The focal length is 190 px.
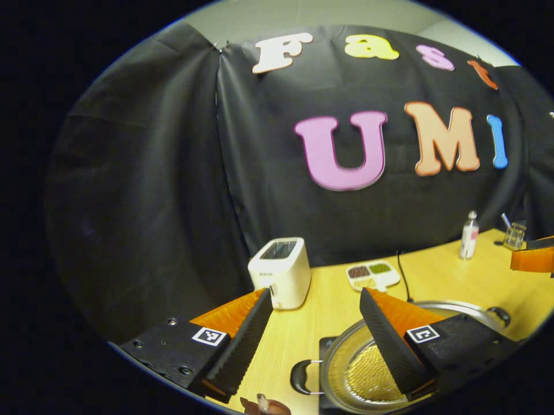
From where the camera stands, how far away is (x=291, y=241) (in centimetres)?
55.8

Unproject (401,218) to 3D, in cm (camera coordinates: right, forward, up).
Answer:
(44.4, 55.0, -4.4)

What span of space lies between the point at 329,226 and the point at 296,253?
0.26 metres

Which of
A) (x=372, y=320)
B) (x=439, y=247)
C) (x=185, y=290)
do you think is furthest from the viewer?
(x=439, y=247)

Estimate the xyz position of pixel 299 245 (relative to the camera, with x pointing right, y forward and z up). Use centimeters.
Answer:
(6.1, 51.2, -12.4)

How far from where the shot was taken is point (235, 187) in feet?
2.25

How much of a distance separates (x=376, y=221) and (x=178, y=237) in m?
0.65

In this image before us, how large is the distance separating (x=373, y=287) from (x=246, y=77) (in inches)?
39.21

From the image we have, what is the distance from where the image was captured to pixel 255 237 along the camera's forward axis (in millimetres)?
712

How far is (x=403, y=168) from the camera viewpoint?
0.50m

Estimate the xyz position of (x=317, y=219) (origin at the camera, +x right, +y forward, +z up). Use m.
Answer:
(0.150, 0.670, -0.050)

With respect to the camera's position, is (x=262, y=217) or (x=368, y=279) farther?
(x=262, y=217)

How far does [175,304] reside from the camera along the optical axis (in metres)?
0.36

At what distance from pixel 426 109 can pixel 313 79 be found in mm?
434

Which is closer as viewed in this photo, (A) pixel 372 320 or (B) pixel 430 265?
(A) pixel 372 320

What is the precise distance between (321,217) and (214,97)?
72.0 cm

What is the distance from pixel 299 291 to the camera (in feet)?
1.40

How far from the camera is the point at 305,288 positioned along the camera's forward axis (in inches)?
18.72

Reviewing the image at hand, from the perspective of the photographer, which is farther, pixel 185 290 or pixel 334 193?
pixel 334 193

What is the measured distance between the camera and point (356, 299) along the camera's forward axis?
0.41 metres

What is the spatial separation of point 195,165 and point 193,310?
1.606 feet

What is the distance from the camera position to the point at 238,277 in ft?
2.08

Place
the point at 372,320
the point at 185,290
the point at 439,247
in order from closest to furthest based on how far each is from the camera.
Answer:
the point at 372,320, the point at 185,290, the point at 439,247
